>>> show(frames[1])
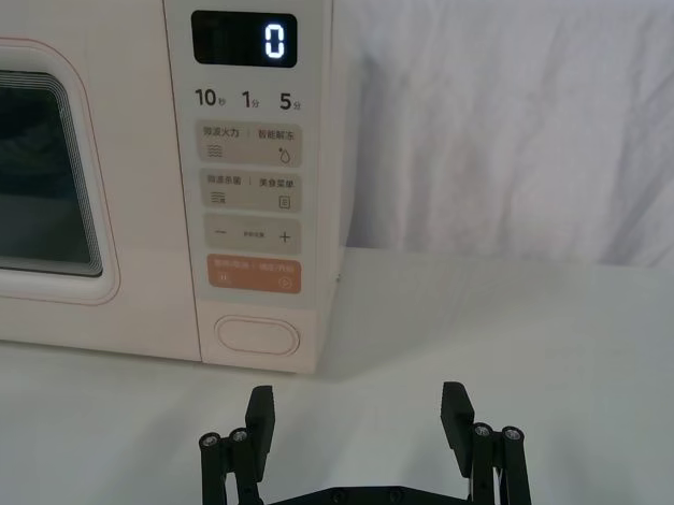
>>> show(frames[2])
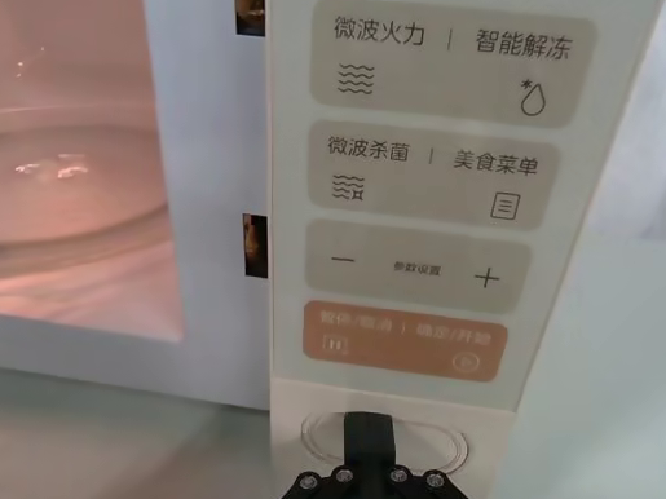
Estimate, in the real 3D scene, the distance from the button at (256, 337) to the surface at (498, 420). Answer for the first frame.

About 170 mm.

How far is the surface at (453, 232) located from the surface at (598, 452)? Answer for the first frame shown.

That's roughly 366 mm.

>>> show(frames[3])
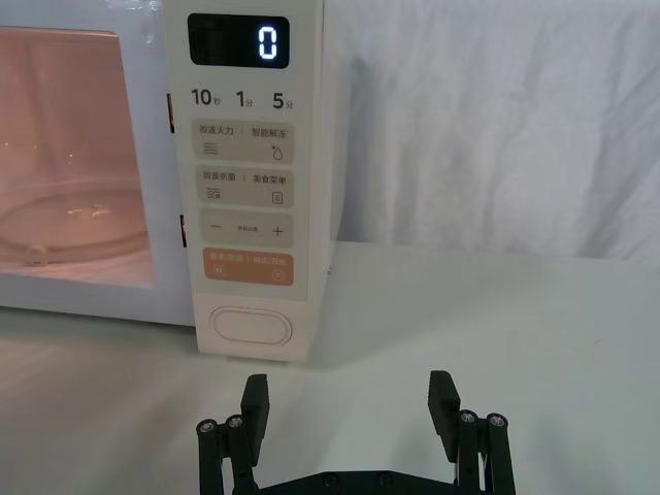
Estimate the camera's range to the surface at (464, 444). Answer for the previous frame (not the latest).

About 169 mm.

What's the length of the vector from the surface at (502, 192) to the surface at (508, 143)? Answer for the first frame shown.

My estimate is 65 mm.

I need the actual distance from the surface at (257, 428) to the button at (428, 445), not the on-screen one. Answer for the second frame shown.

About 85 mm.

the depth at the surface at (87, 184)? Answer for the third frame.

Close to 518 mm.

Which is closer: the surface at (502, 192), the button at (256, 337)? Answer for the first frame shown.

The button at (256, 337), I think.

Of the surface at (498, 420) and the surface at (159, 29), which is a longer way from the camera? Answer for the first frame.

The surface at (498, 420) is deeper.

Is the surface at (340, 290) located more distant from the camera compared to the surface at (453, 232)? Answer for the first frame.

No

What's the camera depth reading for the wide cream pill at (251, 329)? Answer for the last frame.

About 281 mm from the camera.

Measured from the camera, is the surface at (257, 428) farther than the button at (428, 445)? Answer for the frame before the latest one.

Yes

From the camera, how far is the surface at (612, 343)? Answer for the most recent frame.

That's 351 mm.

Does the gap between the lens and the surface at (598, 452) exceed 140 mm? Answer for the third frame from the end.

Yes

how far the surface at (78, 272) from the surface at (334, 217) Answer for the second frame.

Around 162 mm.

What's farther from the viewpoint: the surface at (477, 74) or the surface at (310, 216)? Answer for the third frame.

Probably the surface at (477, 74).

